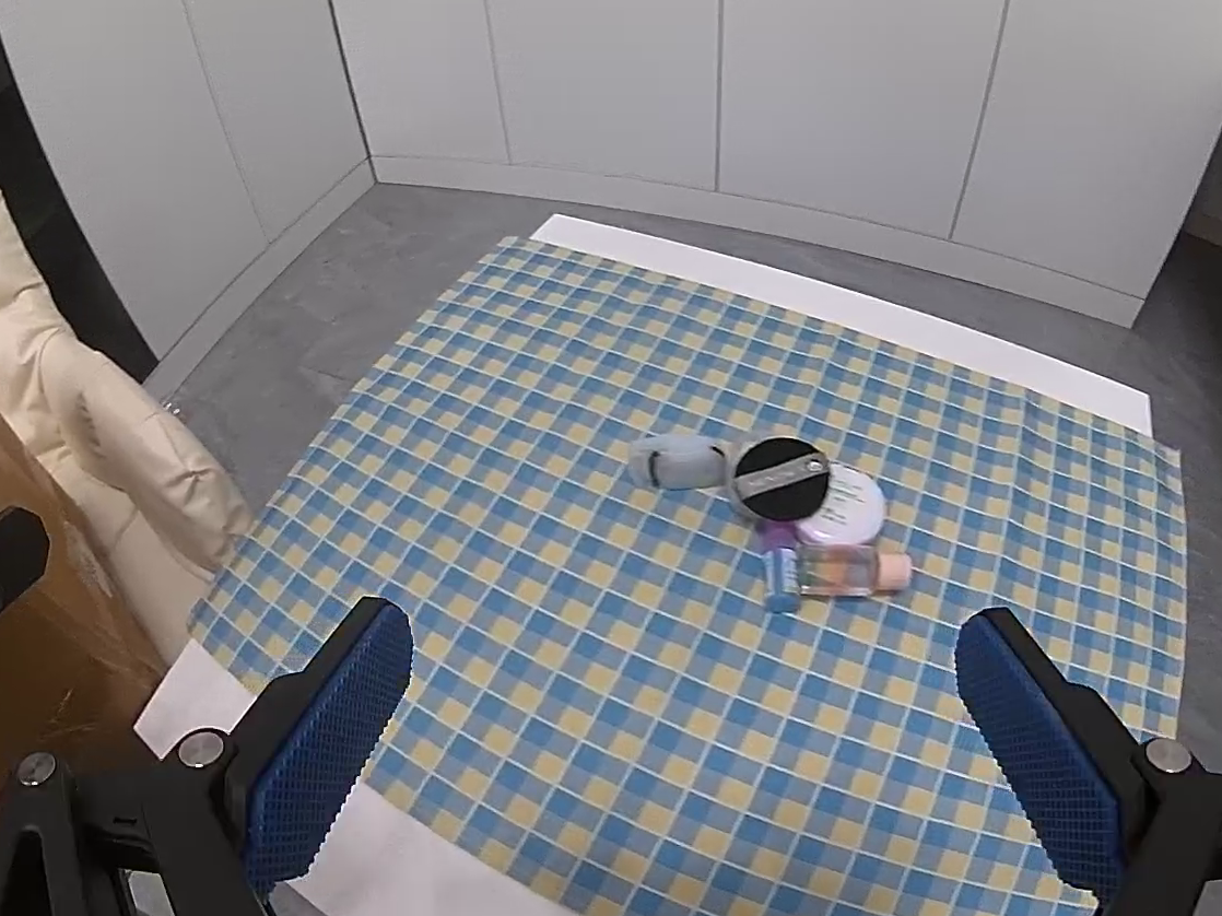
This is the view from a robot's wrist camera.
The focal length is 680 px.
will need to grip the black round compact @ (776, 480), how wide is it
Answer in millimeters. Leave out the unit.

58

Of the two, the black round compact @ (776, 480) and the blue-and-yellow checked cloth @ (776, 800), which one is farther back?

black round compact

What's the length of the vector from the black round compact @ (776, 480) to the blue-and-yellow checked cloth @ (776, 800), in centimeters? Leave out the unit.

17

